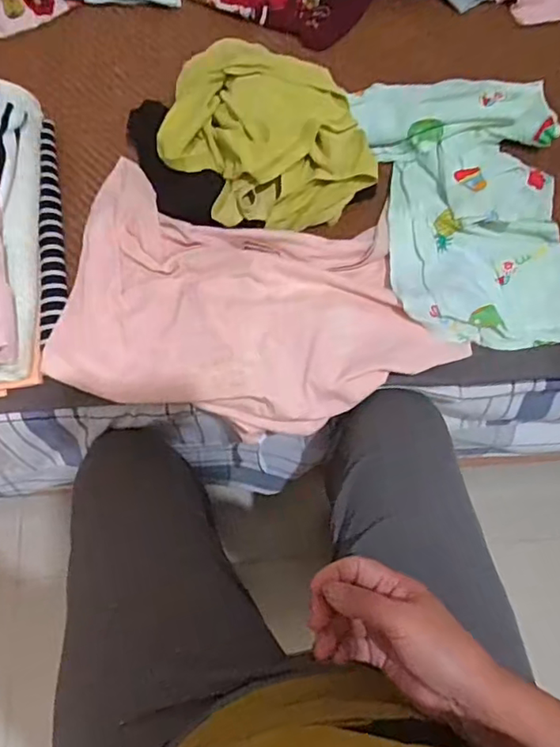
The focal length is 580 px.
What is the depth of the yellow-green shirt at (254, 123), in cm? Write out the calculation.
Edges: (158, 156), (376, 158)
True size ≈ 25.1 cm
Size in the image = √((376 - 158)² + (158 - 156)²) = 218 px
Depth = focal length × true size / size in the image = 580 × 25.1 / 218 = 66.8 cm
